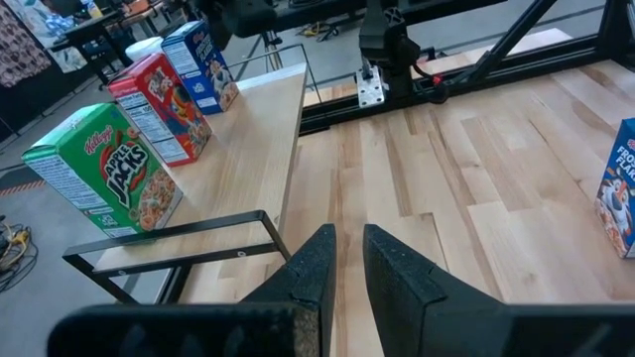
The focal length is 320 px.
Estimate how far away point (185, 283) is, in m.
0.466
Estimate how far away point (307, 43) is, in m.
3.723
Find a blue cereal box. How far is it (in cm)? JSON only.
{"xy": [194, 58], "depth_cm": 45.3}
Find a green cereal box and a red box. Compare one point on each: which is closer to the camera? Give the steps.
Green cereal box: pixel (91, 158), depth ≈ 26.6 cm
Red box: pixel (146, 88), depth ≈ 35.5 cm
Comparison: 26.6 < 35.5
Answer: green cereal box
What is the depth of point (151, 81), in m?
0.364
